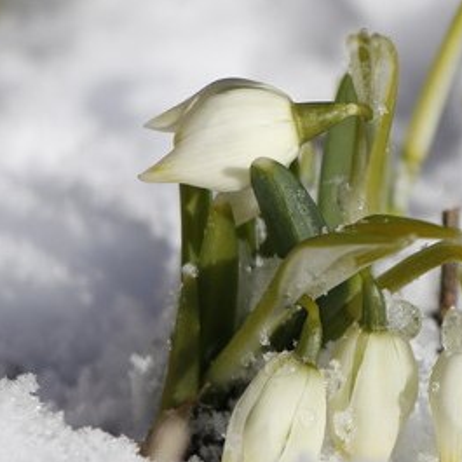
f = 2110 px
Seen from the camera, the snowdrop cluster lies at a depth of 0.30 m.
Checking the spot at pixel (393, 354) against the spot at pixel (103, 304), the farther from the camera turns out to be the spot at pixel (103, 304).
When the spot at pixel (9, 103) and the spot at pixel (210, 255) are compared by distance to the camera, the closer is the spot at pixel (210, 255).
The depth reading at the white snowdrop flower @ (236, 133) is 0.32 m.
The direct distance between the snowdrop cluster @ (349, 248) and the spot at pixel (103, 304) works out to 0.11 m.
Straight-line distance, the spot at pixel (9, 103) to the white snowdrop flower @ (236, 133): 0.17 m.
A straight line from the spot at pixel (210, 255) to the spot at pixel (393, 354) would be 0.04 m long.
